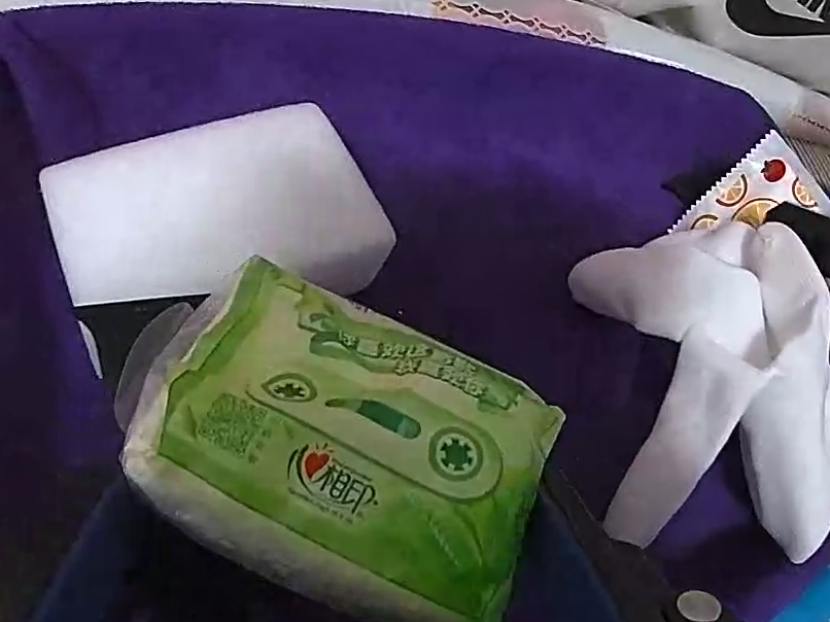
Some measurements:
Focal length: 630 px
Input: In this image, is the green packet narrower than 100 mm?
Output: yes
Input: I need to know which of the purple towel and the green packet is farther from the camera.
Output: the purple towel
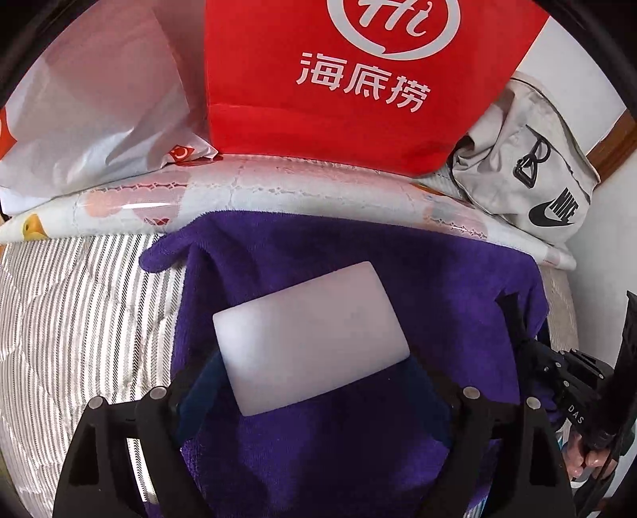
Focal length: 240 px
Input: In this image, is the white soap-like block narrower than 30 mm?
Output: no
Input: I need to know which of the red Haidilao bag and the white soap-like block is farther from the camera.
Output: the red Haidilao bag
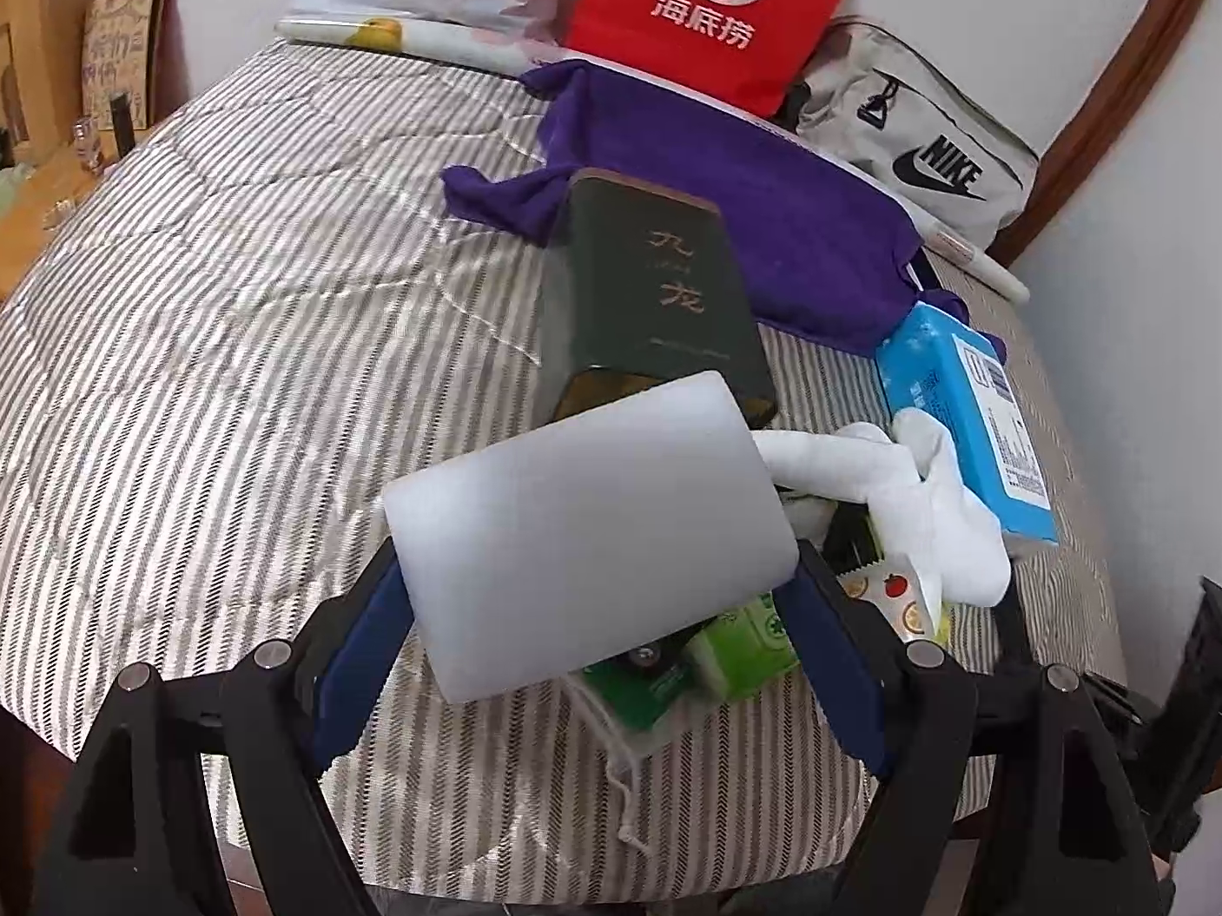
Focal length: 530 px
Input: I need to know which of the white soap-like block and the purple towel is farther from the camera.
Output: the purple towel
